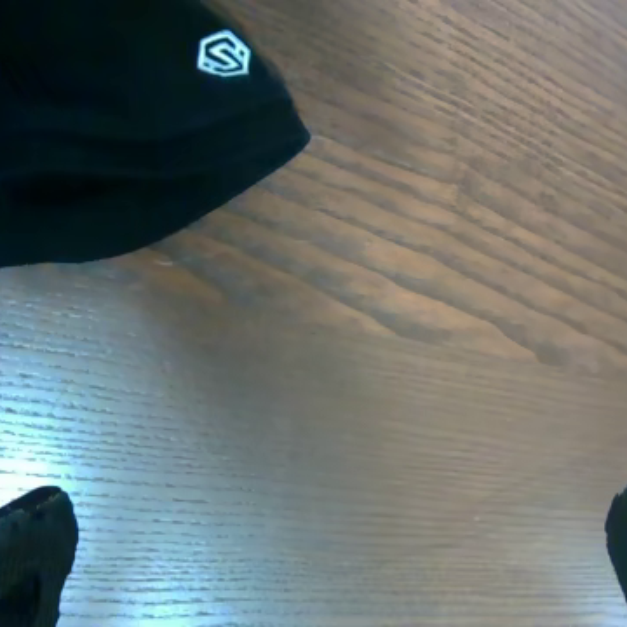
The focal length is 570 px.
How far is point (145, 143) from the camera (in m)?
0.182
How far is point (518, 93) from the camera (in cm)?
25.8
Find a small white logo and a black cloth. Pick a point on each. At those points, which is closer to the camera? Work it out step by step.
Small white logo: at (225, 53), depth: about 19.1 cm
Black cloth: at (54, 162), depth: about 16.8 cm
Comparison: 16.8 < 19.1
Answer: black cloth
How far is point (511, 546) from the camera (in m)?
0.294
